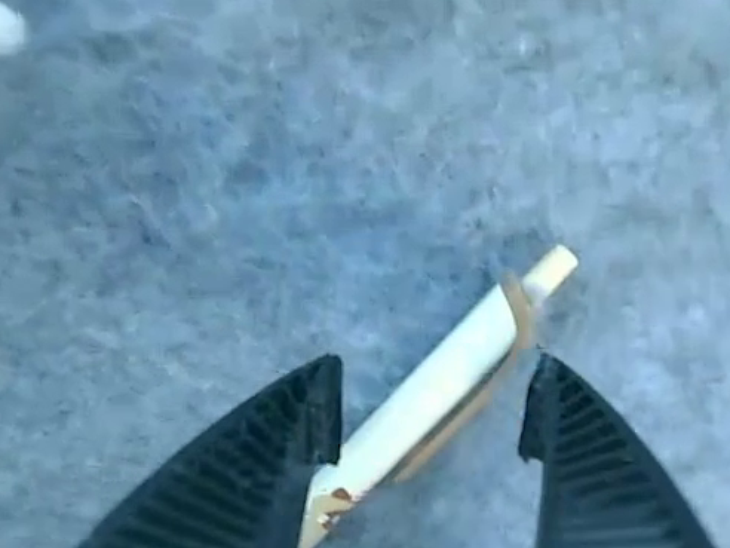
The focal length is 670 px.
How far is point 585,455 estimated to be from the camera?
0.327 feet

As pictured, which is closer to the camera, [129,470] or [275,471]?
[275,471]

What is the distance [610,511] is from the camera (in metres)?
0.088

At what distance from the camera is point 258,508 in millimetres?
93

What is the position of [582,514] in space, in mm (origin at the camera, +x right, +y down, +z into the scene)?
(29, 32, 88)

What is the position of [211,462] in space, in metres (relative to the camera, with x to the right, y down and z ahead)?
(-0.023, 0.028, 0.101)

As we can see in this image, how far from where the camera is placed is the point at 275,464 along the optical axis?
0.102m

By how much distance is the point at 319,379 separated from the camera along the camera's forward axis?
0.124m

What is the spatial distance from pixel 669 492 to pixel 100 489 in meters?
0.136

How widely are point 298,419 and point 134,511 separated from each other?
0.099 ft

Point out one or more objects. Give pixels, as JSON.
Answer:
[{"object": "cream pen", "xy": [439, 373]}]

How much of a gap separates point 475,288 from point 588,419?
0.042 m

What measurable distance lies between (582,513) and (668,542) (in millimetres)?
11

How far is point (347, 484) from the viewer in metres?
0.145

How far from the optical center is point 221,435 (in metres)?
0.107

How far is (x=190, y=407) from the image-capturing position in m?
0.161
